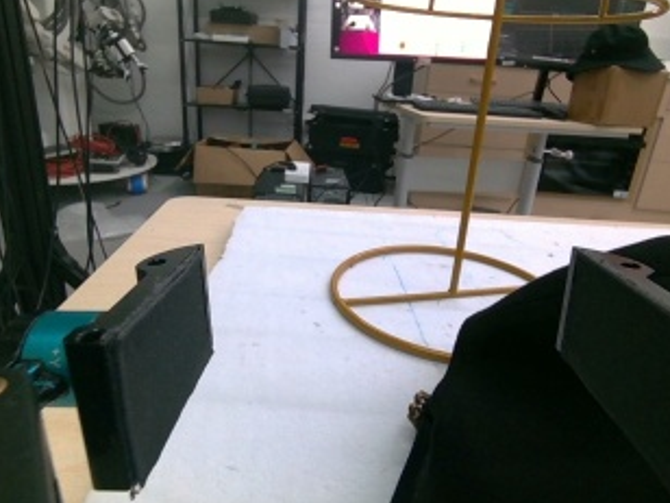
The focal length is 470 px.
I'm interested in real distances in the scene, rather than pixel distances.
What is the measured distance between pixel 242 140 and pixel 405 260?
2625mm

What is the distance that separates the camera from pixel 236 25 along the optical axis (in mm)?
2875

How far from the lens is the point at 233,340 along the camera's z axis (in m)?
0.256

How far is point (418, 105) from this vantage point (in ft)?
5.205

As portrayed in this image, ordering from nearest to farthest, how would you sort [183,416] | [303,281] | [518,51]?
[183,416] → [303,281] → [518,51]

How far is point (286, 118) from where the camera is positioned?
10.203 feet

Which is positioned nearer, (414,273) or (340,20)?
(414,273)

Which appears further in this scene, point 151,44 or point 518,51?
point 151,44

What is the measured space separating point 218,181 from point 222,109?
0.822 metres

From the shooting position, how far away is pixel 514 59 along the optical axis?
5.998 ft

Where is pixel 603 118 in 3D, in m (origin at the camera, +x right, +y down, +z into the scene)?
(0.868, -0.429, 1.507)

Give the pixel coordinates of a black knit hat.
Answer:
(534, 425)

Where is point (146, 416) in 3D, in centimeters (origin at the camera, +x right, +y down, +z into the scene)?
(-2.9, 2.6, 7.4)

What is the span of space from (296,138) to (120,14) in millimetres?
1205

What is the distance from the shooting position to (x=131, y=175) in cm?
254.5

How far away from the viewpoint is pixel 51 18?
2.215 m

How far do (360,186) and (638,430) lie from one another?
2858mm

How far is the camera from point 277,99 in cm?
291.1

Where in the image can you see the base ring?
(423, 305)
